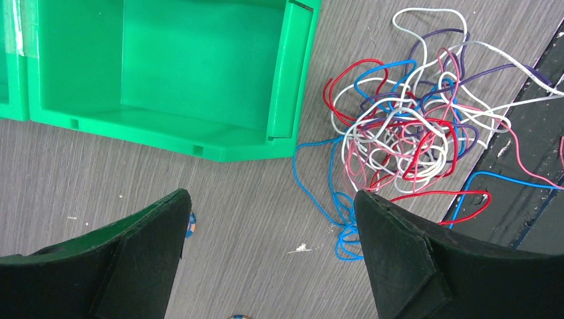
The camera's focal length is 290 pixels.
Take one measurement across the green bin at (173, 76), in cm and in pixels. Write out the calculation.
Real size ≈ 18.5 cm
Edge pixels: (28, 80), (305, 80)
Size in the image = 305 - 28 = 277 px
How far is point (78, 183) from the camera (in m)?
0.294
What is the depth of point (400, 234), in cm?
9.5
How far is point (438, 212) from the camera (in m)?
0.246
